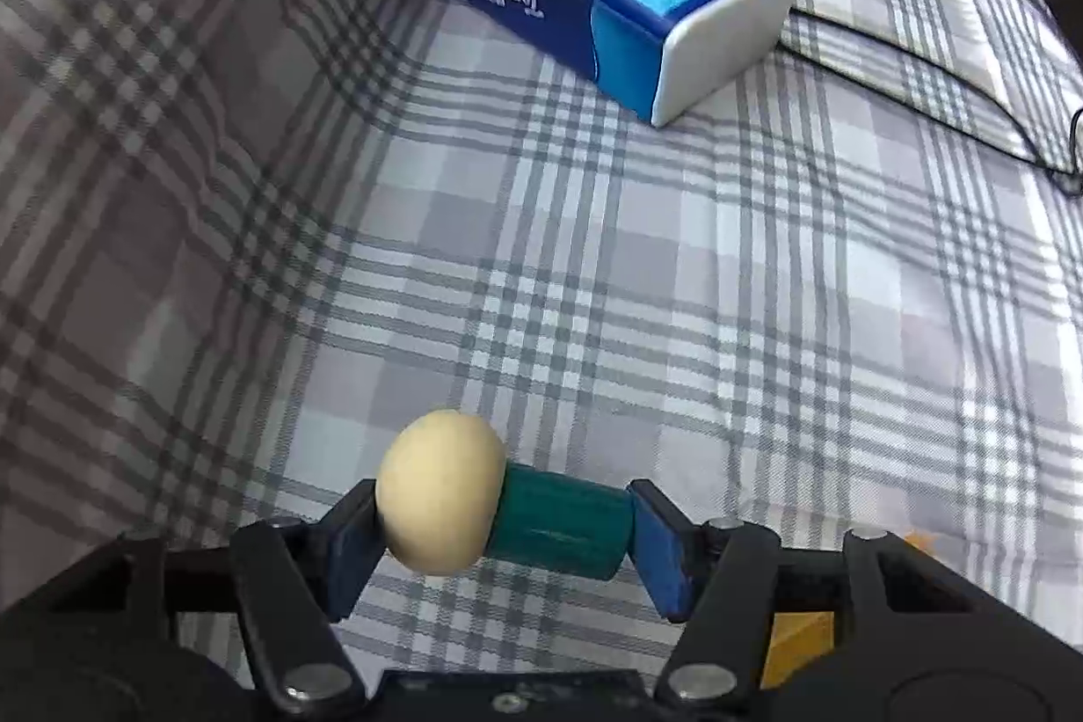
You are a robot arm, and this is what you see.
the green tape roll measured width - 0.020 m
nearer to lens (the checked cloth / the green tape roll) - the green tape roll
